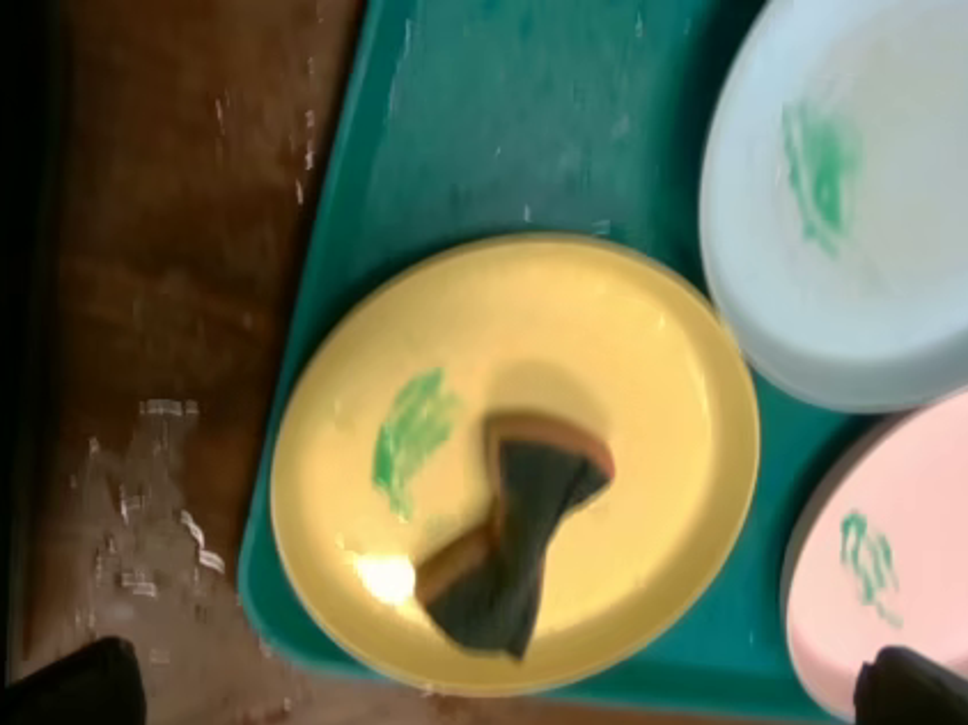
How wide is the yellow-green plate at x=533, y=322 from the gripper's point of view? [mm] 186
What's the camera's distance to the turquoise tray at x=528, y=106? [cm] 24.9
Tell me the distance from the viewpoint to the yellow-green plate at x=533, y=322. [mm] 272
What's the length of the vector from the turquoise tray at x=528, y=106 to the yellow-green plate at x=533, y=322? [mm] 73
